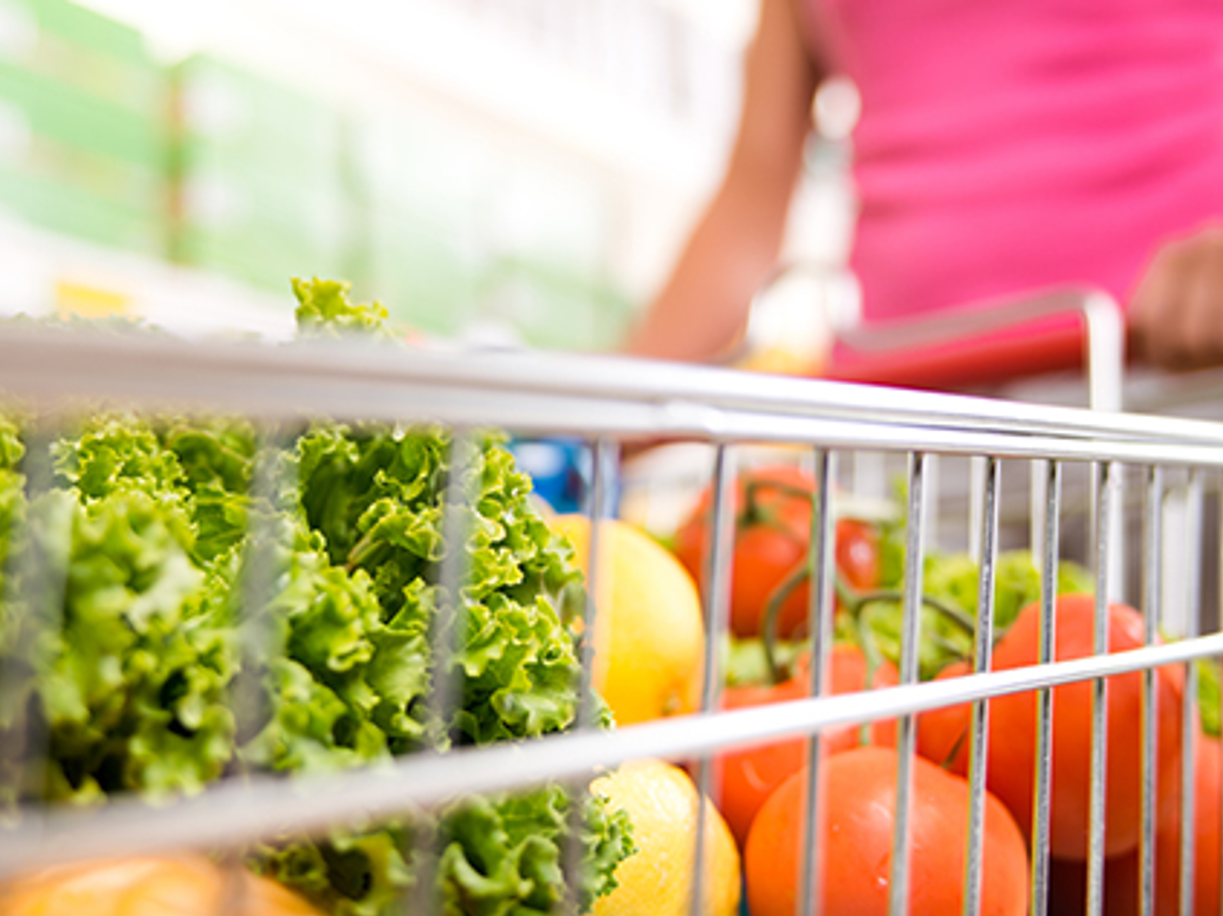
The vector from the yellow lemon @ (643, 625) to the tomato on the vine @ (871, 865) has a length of 11 centimeters.
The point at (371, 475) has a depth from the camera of 38 centimeters.
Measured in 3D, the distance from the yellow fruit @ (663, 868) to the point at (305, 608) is 14 centimeters.
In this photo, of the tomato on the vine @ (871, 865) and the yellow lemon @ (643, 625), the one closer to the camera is the tomato on the vine.
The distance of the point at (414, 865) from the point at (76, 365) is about 14 centimeters.
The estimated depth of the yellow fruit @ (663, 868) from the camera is 40 centimeters.
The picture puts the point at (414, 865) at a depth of 33 centimeters.
